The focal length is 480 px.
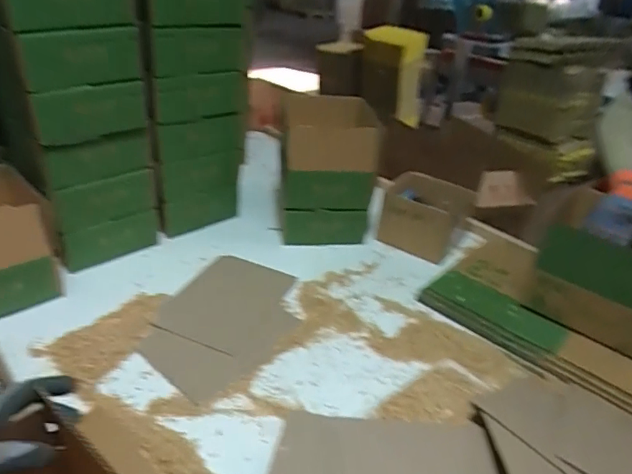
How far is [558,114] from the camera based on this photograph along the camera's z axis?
1675mm

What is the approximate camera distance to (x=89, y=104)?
2.581ft

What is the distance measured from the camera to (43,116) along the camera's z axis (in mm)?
786

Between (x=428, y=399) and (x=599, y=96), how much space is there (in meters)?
1.426

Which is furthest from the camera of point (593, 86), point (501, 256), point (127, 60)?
point (593, 86)

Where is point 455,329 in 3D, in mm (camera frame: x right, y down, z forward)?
(245, 162, 852)

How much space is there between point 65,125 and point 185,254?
33.7 centimetres

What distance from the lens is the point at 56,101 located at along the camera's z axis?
766mm

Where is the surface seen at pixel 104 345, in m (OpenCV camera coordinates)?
(-0.335, 0.172, 0.768)

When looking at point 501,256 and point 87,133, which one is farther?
point 501,256

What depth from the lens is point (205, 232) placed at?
109.4 cm

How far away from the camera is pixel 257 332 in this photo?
33.39 inches

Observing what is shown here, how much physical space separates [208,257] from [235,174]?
22.4 cm

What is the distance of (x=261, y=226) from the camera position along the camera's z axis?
111.1 cm

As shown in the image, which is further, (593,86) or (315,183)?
(593,86)

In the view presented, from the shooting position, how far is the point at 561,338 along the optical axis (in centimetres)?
83.2

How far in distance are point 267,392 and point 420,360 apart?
0.843 ft

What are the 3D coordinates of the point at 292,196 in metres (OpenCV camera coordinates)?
(-0.049, -0.084, 1.012)

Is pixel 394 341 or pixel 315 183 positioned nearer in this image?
pixel 394 341

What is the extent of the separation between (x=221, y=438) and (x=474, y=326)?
18.57 inches

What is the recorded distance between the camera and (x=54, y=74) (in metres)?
0.784

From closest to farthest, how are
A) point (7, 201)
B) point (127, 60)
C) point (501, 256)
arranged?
point (127, 60), point (7, 201), point (501, 256)

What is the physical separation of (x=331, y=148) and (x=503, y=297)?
43.5 centimetres
